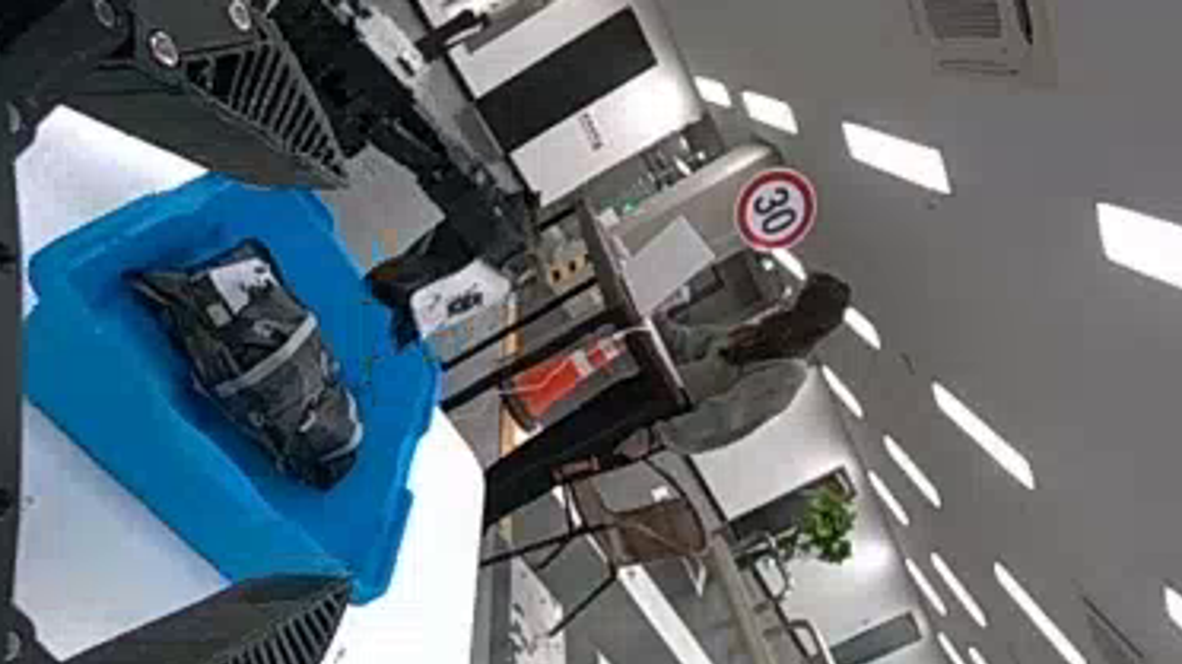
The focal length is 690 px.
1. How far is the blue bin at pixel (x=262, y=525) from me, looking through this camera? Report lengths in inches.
14.0 inches
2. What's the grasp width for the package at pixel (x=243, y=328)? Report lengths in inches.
3.1 inches
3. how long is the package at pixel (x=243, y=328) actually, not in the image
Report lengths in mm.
169 millimeters
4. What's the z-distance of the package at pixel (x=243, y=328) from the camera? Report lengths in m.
0.432 meters
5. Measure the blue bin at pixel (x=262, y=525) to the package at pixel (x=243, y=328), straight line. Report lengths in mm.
140 millimeters
